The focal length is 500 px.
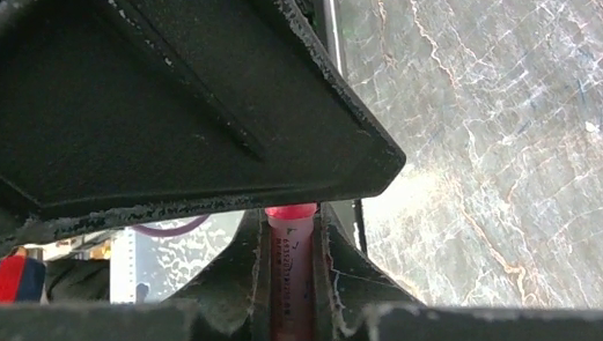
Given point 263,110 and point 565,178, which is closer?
point 263,110

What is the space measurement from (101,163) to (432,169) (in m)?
0.252

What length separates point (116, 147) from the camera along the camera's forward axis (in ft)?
0.276

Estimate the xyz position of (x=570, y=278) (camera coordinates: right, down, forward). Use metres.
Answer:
(0.128, 0.051, 0.238)

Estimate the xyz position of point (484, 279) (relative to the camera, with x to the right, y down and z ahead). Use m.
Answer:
(0.100, 0.059, 0.275)

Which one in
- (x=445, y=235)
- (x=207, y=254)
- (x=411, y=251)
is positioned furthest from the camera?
(x=207, y=254)

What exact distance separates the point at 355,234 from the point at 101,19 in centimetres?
29.6

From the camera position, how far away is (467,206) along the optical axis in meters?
0.286

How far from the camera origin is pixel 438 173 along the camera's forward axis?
30.4cm

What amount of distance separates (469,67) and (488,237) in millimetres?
98

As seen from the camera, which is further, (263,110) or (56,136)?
(263,110)

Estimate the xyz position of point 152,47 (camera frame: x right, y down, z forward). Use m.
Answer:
(-0.025, -0.021, 0.083)

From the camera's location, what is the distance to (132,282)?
715 mm

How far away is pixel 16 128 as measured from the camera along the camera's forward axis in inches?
2.98

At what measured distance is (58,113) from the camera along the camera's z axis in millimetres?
78

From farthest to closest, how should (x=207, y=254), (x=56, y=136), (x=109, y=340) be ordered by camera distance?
1. (x=207, y=254)
2. (x=56, y=136)
3. (x=109, y=340)

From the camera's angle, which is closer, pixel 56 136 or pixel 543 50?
pixel 56 136

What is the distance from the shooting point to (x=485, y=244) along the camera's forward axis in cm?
27.6

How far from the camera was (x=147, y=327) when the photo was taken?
0.111 feet

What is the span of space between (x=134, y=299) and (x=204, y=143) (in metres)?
0.676

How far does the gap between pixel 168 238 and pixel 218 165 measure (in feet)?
1.827

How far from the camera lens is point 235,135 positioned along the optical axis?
96mm
